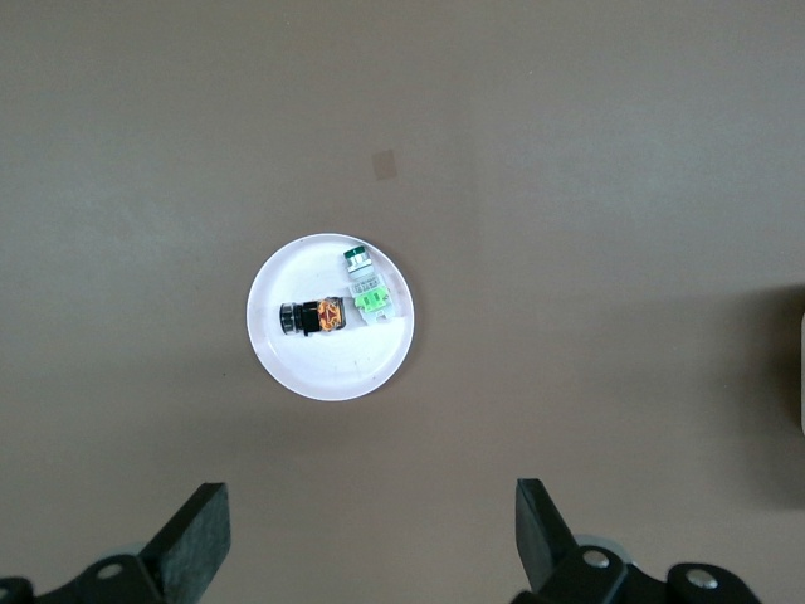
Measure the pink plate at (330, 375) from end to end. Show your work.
Physical span ≈ 18.6 cm
Endpoints: (270, 257), (389, 376)
Span in the image = √((389 − 270)² + (376 − 257)²) = 168 px
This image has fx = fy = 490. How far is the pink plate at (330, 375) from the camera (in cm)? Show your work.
Distance from the camera = focal length × physical span ÷ span in the image = 490 × 18.6 ÷ 168 = 54.2 cm
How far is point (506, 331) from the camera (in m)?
0.545
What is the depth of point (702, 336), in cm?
53.5
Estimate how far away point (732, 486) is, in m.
0.552
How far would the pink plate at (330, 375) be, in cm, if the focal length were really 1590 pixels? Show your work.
Distance from the camera = focal length × physical span ÷ span in the image = 1590 × 18.6 ÷ 168 = 176.0 cm
